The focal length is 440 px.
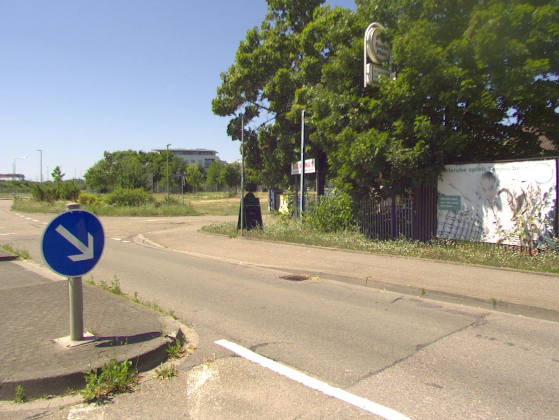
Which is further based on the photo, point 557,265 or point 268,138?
point 268,138

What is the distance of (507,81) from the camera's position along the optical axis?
8999 mm

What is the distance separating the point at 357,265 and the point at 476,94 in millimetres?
4501

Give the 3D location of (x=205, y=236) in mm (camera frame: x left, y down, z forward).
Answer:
(2514, 874, 15163)

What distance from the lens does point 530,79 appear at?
28.2 feet

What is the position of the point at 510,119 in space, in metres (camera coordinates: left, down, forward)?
(-6.65, -2.52, 12.66)

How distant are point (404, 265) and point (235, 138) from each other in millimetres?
13267

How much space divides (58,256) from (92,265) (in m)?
2.28

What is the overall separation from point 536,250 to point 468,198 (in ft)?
5.65

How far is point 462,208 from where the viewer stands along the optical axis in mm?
9964

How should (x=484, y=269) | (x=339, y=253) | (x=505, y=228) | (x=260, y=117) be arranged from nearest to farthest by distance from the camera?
(x=484, y=269), (x=505, y=228), (x=339, y=253), (x=260, y=117)

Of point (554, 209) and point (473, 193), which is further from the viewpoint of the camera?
point (473, 193)

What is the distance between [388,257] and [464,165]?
2.96 meters

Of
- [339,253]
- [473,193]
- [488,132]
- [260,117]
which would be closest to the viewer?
[473,193]

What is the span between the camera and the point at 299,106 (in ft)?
54.0

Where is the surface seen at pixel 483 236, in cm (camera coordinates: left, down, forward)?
(-439, 56, 959)

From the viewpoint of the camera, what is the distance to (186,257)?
1160 centimetres

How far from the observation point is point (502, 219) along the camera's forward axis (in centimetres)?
925

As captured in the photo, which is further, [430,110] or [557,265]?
[430,110]

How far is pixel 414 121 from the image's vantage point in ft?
32.6

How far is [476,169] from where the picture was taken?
9693mm

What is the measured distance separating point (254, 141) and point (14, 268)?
12.9m

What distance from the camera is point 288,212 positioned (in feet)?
62.9
